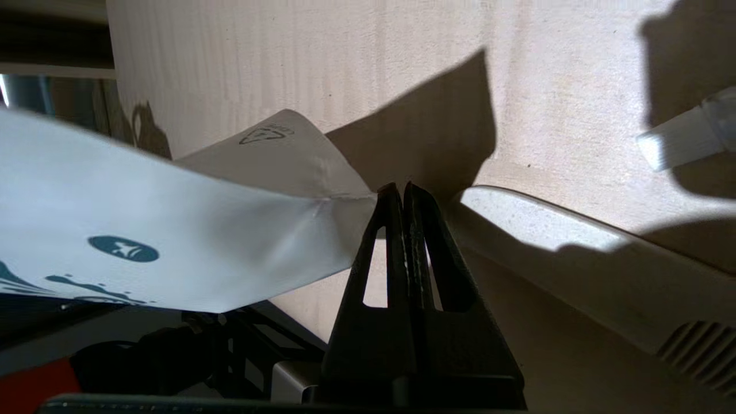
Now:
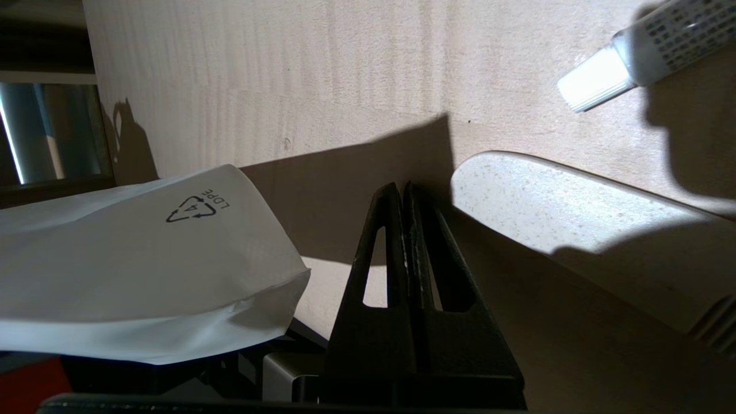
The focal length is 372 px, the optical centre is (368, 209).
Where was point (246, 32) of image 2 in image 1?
[284, 53]
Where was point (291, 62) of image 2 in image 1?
[333, 88]
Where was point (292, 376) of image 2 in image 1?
[302, 386]
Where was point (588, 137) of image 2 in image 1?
[661, 194]
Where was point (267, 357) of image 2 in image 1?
[276, 366]
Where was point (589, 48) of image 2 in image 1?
[668, 105]
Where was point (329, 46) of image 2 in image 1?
[376, 76]
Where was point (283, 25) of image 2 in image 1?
[326, 50]
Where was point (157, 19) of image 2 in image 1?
[187, 32]
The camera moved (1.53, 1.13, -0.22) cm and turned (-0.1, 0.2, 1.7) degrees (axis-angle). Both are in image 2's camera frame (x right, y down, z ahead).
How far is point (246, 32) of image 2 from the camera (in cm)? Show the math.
In image 1: (284, 53)
Lens distortion: small
Without the rotation = (284, 53) rotated by (0.1, -0.2, -1.7) degrees = (278, 55)
Shift in x = 278 − 246 = 32 px
Pixels from centre = 278 − 368 = -90 px
Depth = (focal length × move right − pixels from centre × move ahead) / shift = (372 × 1.53 − (-90) × (-0.22)) / 32 = (569.16 − 19.8) / 32 = 549.36 / 32 = 17.2 cm
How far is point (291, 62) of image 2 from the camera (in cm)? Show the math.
In image 1: (333, 88)
Lens distortion: small
Without the rotation = (333, 88) rotated by (0.1, -0.2, -1.7) degrees = (328, 88)
Shift in x = 328 − 291 = 37 px
Pixels from centre = 328 − 368 = -40 px
Depth = (focal length × move right − pixels from centre × move ahead) / shift = (372 × 1.53 − (-40) × (-0.22)) / 37 = (569.16 − 8.8) / 37 = 560.36 / 37 = 15.1 cm
